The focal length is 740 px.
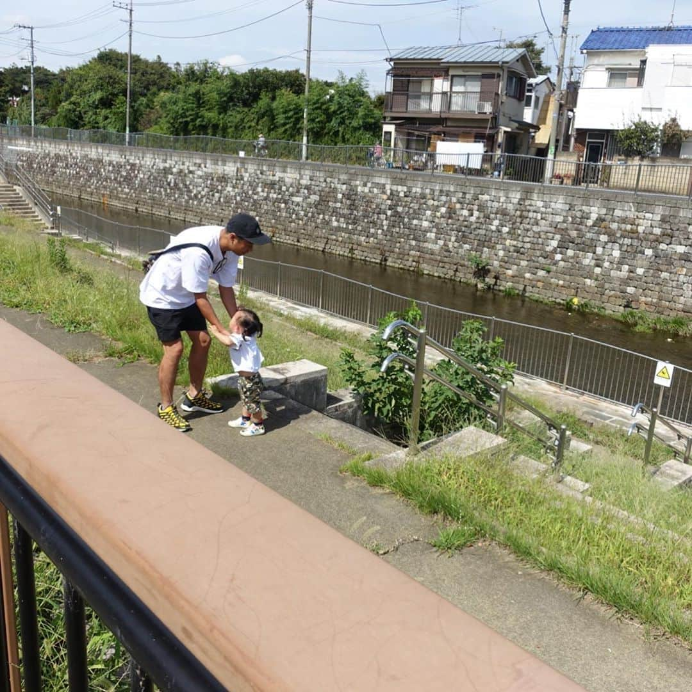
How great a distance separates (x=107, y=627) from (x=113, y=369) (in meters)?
6.36

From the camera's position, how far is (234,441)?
5746mm

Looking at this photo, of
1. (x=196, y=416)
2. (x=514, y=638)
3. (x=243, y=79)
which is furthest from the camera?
(x=243, y=79)

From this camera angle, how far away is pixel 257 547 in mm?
1050

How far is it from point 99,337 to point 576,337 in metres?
9.79

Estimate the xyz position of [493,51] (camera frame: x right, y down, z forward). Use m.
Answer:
(8.54, -17.11, 43.12)

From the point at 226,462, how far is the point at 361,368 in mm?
6933

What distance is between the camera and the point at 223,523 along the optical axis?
3.64 ft

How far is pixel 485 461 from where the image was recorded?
5328mm

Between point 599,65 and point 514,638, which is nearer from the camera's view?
point 514,638

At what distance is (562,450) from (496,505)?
158 inches

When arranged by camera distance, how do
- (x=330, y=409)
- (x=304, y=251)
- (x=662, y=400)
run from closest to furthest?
(x=330, y=409) → (x=662, y=400) → (x=304, y=251)

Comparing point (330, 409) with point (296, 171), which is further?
point (296, 171)

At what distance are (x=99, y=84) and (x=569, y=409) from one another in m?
65.0

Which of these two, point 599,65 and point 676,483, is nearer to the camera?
point 676,483

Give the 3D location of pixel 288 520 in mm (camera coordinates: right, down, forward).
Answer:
(-87, 262, 1114)

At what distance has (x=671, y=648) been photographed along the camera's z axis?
3.46 meters

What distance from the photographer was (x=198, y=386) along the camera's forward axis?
6.14 meters

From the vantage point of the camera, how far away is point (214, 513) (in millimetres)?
1126

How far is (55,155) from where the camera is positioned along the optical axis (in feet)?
179

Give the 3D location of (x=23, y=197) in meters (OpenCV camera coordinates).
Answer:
(-13.34, -6.14, 30.70)

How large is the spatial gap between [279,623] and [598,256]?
24.4m

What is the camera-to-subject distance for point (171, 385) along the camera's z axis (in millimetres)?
5836
